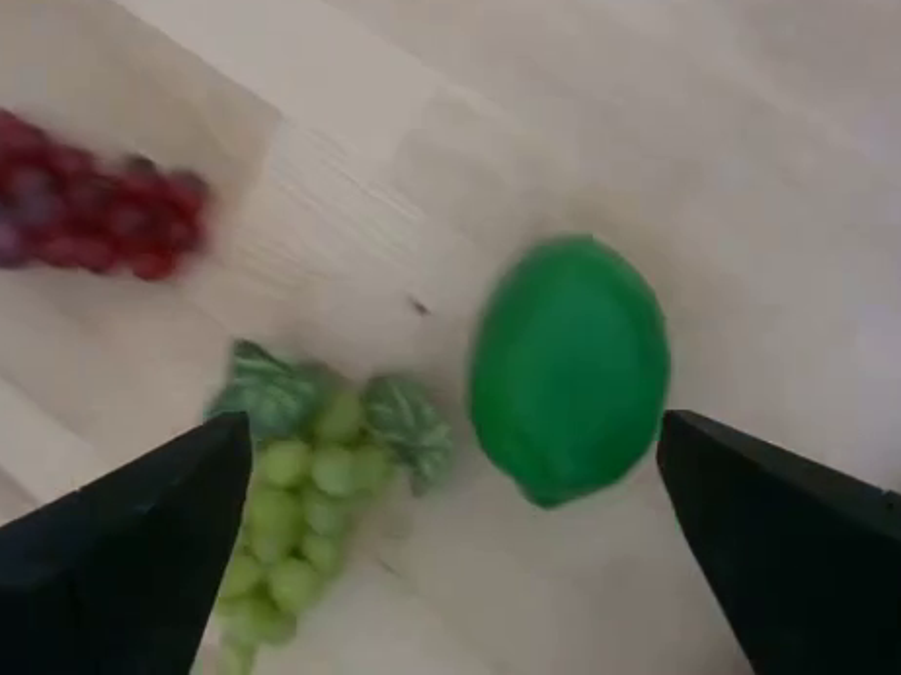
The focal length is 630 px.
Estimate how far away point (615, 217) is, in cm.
23.2
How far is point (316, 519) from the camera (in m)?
0.232
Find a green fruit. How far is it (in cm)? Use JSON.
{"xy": [570, 373], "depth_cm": 18.4}
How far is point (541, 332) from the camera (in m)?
0.191
